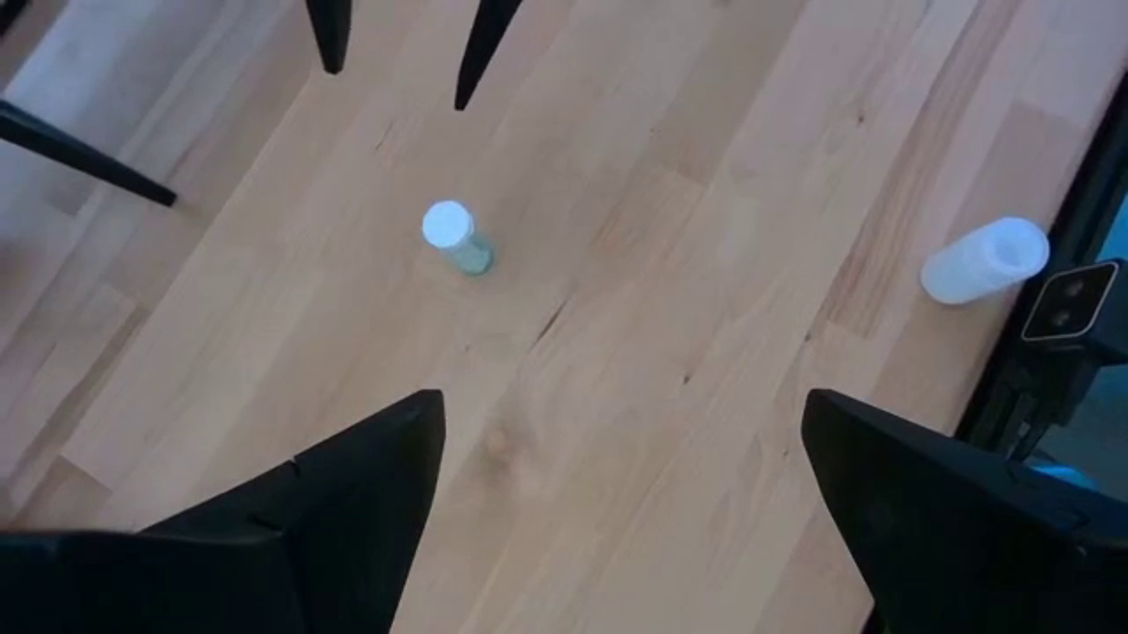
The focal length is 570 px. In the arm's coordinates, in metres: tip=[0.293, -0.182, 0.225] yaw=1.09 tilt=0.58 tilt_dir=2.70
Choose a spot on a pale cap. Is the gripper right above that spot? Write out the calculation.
Pale cap: pixel (455, 236)
Where the gripper would land: (600, 446)
Gap right in the image ≈ -0.076 m
Gap up in the image ≈ 0.109 m
Image right, in the arm's axes = (cos(yaw), sin(yaw)) = (cos(1.09), sin(1.09)) = (0.462, 0.887)
Image up, in the arm's axes = (-sin(yaw), cos(yaw)) = (-0.887, 0.462)
Move = gap right · image right + gap up · image up = -0.076 · (0.462, 0.887) + 0.109 · (-0.887, 0.462) = (-0.132, -0.017) m
New position = tip + move = (0.293, -0.182) + (-0.132, -0.017) = (0.161, -0.199) m
Distance to move = √((-0.132)² + (-0.017)²) = 0.133 m
Lined up (within 0.02 m)? 0.133 ≥ 0.02, so no
